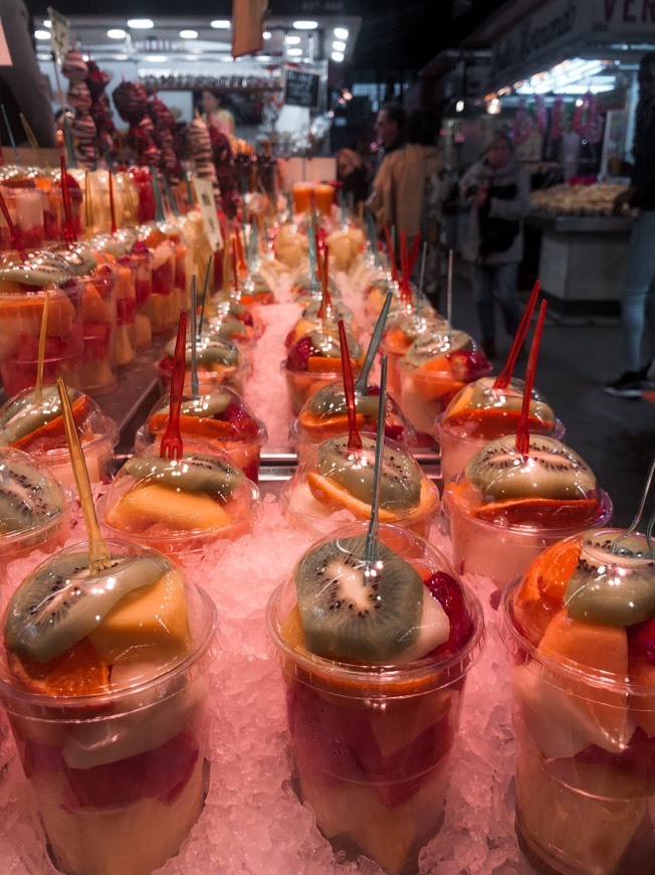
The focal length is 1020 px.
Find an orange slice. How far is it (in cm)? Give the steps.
Location: (64, 673)
Edges: (13, 674), (108, 671)
Apparent span = √((108 - 13)² + (674 - 671)²) = 95 px
Real span ≈ 4.1 cm
Distance = focal length · real span / apparent span = 1020 · 4.1 / 95 = 44.0 cm
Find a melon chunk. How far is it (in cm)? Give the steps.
Location: (146, 624)
Edges: (99, 654), (185, 596)
Apparent span = √((185 - 99)² + (654 - 596)²) = 104 px
Real span ≈ 4.6 cm
Distance = focal length · real span / apparent span = 1020 · 4.6 / 104 = 45.1 cm
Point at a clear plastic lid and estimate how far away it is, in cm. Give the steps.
Location: (377, 605)
Edges: (274, 595), (481, 616)
Apparent span = √((481 - 274)² + (616 - 595)²) = 208 px
Real span ≈ 9.5 cm
Distance = focal length · real span / apparent span = 1020 · 9.5 / 208 = 46.6 cm
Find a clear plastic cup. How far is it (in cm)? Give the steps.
Location: (519, 506)
Edges: (453, 542), (588, 468)
Apparent span = √((588 - 453)² + (542 - 468)²) = 154 px
Real span ≈ 9.1 cm
Distance = focal length · real span / apparent span = 1020 · 9.1 / 154 = 60.3 cm
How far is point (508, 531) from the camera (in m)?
0.590
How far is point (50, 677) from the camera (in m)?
0.442
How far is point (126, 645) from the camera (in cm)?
44.6
